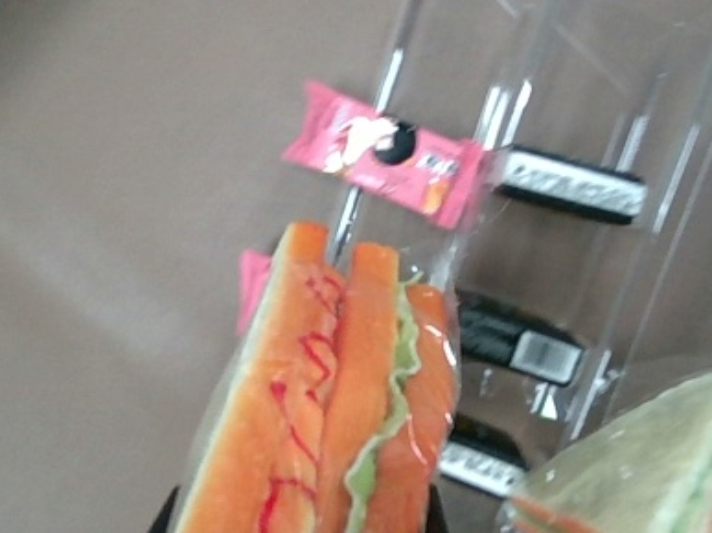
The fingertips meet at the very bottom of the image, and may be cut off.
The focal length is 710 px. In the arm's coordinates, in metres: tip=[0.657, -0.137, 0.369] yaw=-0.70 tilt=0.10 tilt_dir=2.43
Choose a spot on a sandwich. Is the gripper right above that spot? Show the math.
Sandwich: at (308, 473)
Where the gripper would land: (309, 514)
Error right in the image ≈ 0.005 m
Error up in the image ≈ 0.019 m
Image right, in the arm's axes = (cos(yaw), sin(yaw)) = (cos(-0.70), sin(-0.70)) = (0.765, -0.644)
Image up, in the arm's axes = (-sin(yaw), cos(yaw)) = (0.644, 0.765)
Move = error right × image right + error up × image up = 0.005 × (0.765, -0.644) + 0.019 × (0.644, 0.765) = (0.016, 0.011) m
New position = tip + move = (0.657, -0.137) + (0.016, 0.011) = (0.673, -0.126) m
Length of the move = √(0.016² + 0.011²) = 0.019 m
Lined up (within 0.02 m)? 0.019 < 0.02, so yes
